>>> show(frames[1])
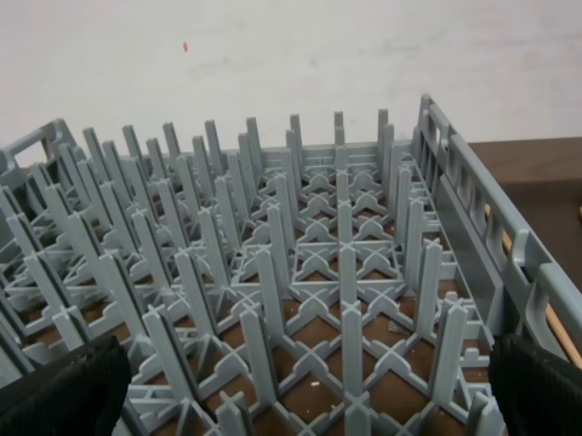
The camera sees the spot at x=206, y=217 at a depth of 308 mm.
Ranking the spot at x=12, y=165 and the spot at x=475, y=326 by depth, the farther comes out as the spot at x=12, y=165.
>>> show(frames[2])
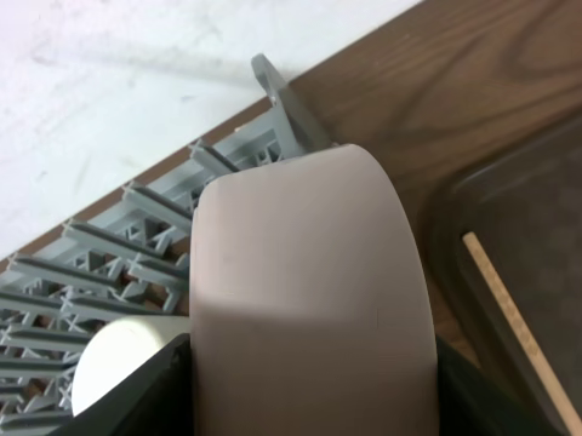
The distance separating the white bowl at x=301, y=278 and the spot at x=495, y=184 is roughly 201 mm.
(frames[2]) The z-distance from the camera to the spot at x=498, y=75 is 269 mm.
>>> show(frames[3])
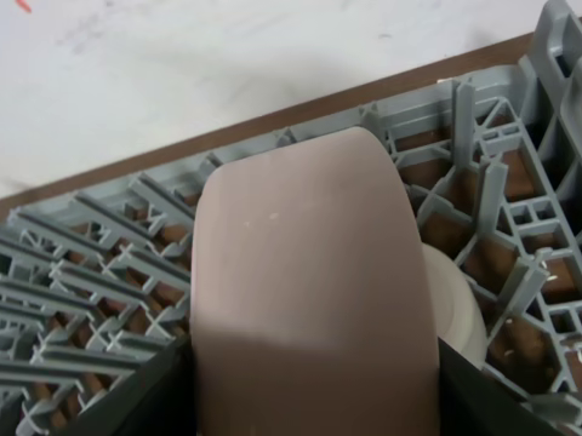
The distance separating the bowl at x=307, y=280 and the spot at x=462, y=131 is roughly 195 mm.
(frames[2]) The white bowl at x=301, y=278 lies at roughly 82 mm from the camera.
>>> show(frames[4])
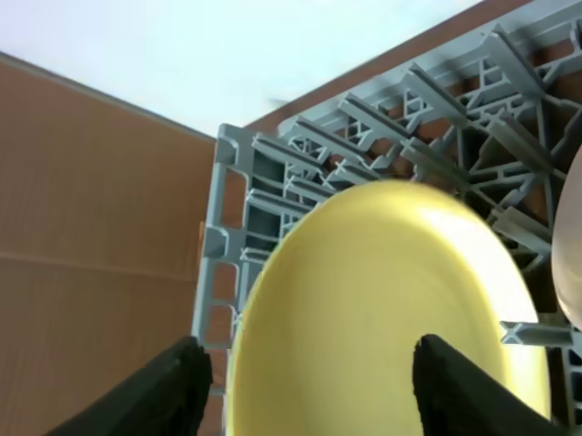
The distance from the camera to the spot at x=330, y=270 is 181 mm.
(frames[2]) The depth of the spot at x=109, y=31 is 277 mm.
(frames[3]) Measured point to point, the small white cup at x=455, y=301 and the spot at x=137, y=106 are 314 mm apart.
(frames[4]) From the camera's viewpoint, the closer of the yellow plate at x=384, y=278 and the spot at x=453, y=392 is the spot at x=453, y=392.
